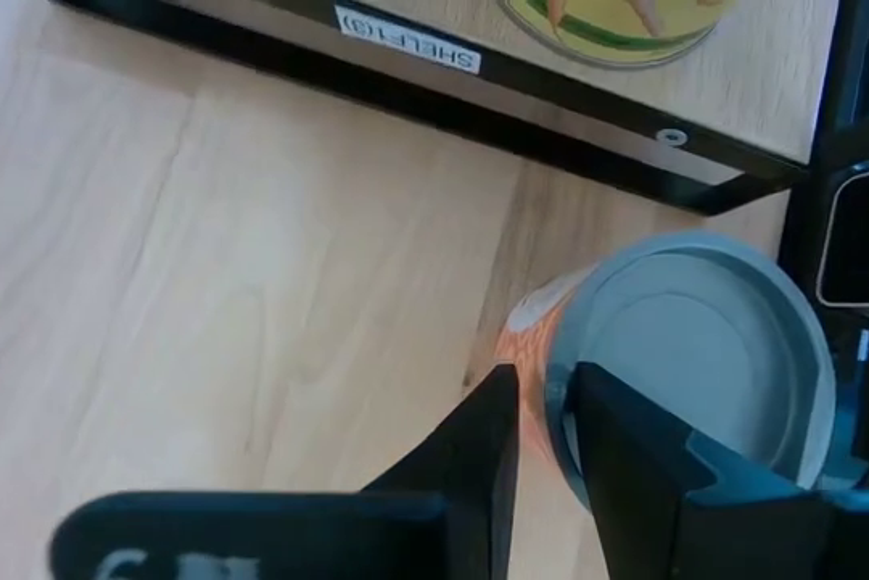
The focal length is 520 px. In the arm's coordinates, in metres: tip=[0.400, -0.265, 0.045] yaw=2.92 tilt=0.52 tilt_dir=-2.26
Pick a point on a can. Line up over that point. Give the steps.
Can: pixel (613, 33)
Where the gripper would land: (540, 386)
Offset right in the picture ≈ 0.014 m
Offset up in the picture ≈ 0.075 m
Picture right, in the arm's axes = (cos(yaw), sin(yaw)) = (cos(2.92), sin(2.92)) = (-0.976, 0.220)
Picture up, in the arm's axes = (-sin(yaw), cos(yaw)) = (-0.220, -0.976)
Move = offset right × picture right + offset up × picture up = 0.014 × (-0.976, 0.220) + 0.075 × (-0.220, -0.976) = (-0.030, -0.070) m
New position = tip + move = (0.400, -0.265) + (-0.030, -0.070) = (0.370, -0.335) m
Distance to move = √((-0.030)² + (-0.070)²) = 0.076 m
Lined up before the move (within 0.02 m)? 0.076 ≥ 0.02, so no
